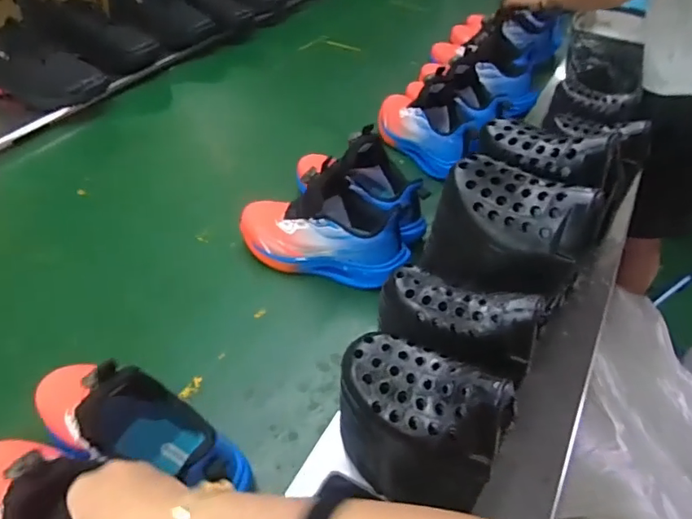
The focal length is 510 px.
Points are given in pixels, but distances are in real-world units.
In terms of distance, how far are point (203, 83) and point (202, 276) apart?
2.305 feet

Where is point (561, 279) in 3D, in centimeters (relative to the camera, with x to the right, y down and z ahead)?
(20.4, 1.9, 46.5)

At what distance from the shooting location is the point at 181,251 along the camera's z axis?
2.635ft

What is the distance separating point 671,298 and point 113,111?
178.8 centimetres

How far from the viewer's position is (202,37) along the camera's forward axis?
4.231 feet

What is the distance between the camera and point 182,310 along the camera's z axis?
0.714 meters

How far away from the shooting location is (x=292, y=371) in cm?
63.7

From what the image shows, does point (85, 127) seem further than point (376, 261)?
Yes

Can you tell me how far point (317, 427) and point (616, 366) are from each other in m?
0.743

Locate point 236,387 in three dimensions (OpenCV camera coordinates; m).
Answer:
(-0.128, 0.153, 0.625)

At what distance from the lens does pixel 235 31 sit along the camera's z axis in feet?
4.559

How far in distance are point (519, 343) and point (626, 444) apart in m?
0.609

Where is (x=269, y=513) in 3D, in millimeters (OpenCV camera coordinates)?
(-47, 161, 330)

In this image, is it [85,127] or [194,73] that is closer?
[85,127]

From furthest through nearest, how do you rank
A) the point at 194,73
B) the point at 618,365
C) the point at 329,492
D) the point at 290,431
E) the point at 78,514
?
1. the point at 194,73
2. the point at 618,365
3. the point at 290,431
4. the point at 329,492
5. the point at 78,514

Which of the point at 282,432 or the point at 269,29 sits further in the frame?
the point at 269,29

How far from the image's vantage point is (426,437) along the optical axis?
0.399 metres

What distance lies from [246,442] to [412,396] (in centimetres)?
24.6

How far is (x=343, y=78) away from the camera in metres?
1.331

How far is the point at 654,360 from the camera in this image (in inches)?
38.56

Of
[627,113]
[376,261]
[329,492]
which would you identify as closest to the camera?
[329,492]

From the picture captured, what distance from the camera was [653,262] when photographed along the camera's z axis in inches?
53.13

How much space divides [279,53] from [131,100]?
1.367 feet
